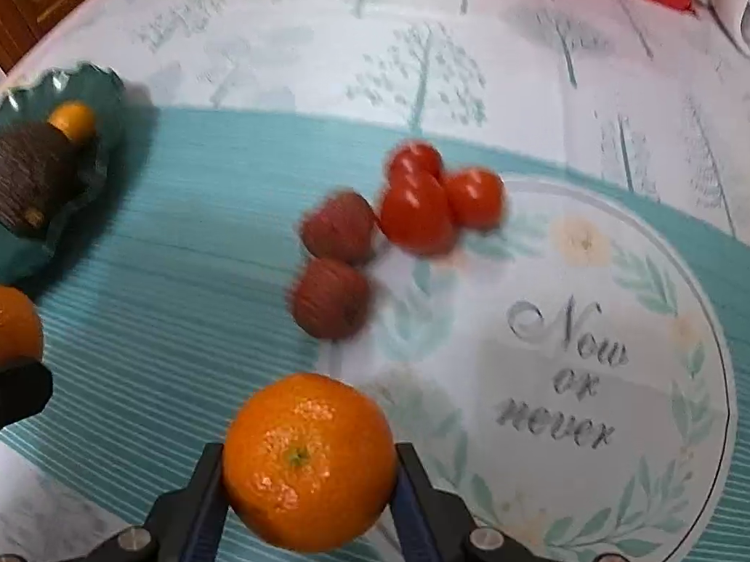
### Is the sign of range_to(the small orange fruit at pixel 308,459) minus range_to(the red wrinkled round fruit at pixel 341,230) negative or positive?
negative

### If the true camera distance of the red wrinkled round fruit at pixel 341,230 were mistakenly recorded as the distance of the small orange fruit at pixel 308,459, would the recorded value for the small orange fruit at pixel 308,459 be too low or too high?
too high

